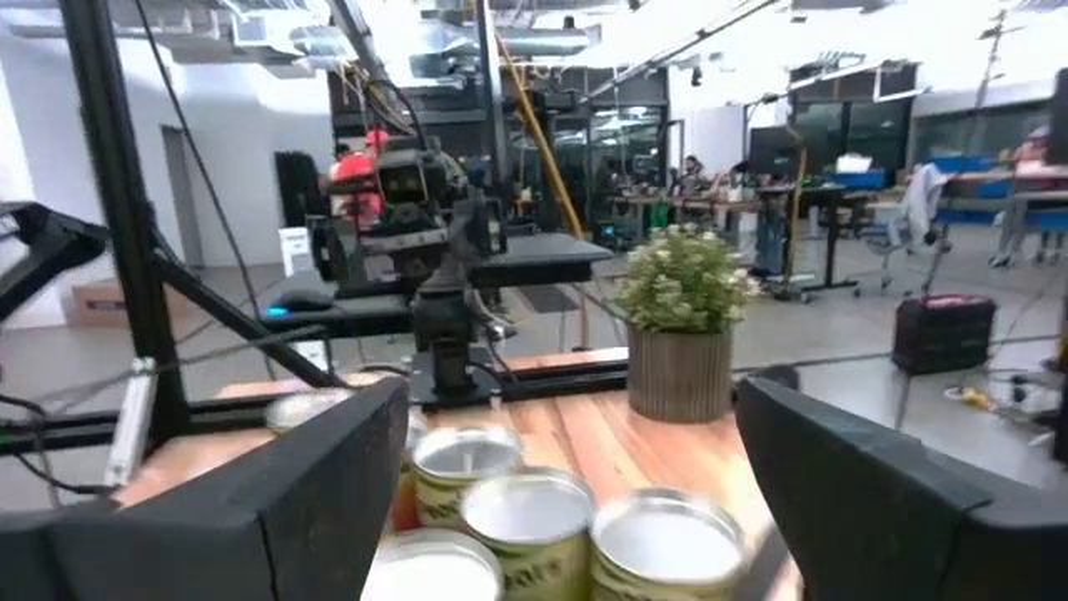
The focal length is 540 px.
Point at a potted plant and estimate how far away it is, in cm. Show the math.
Location: (688, 289)
Edges: (657, 417), (702, 232)
Span in pixels = √((702 - 657)² + (417 - 232)²) = 190 px
Actual span ≈ 23.2 cm
Distance = focal length · actual span / span in pixels = 540 · 23.2 / 190 = 65.9 cm
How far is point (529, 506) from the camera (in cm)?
26.2
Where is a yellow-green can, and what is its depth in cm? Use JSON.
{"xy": [461, 456], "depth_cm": 31.3}
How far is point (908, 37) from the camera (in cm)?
460.7
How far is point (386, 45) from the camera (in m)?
4.694
